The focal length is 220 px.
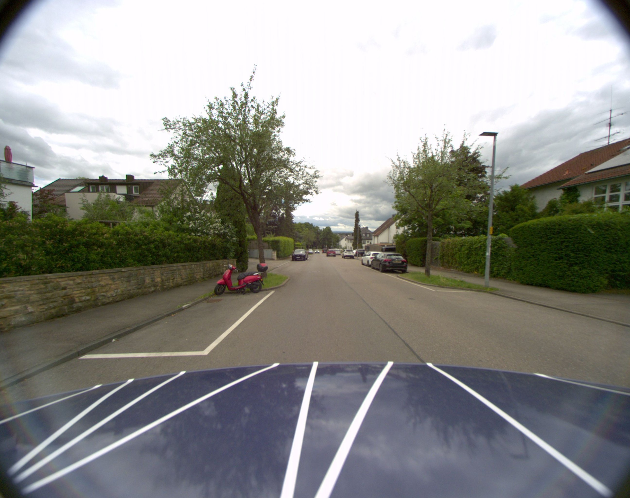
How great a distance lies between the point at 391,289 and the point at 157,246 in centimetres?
938

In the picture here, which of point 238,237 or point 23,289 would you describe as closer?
point 23,289

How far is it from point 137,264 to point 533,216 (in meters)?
23.8

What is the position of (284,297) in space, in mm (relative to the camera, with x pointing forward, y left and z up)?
(8264, 1197, -1702)

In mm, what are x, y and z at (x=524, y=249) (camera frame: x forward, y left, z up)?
(9209, -8686, 101)

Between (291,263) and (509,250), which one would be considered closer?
(509,250)

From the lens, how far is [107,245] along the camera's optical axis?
6179 mm

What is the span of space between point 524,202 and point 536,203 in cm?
241

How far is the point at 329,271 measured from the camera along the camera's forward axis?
1745 centimetres

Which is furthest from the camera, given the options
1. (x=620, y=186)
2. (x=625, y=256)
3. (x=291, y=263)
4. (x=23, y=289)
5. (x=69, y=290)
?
(x=291, y=263)

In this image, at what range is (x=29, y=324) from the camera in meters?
4.32

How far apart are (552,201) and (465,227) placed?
6.27m

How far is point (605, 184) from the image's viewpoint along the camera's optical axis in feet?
42.7

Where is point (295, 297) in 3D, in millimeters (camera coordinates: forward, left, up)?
(8051, 736, -1673)

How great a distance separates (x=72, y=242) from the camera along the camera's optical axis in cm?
522

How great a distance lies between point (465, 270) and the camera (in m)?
14.0

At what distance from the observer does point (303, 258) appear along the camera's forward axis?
3050 cm

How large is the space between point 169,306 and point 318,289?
5337 mm

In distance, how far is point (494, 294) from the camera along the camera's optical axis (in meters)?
8.36

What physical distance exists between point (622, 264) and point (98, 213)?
2481cm

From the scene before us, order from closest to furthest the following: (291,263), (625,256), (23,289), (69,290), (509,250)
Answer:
(23,289) < (69,290) < (625,256) < (509,250) < (291,263)

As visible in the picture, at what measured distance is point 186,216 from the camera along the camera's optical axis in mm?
13603

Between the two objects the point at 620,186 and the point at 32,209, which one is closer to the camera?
the point at 620,186
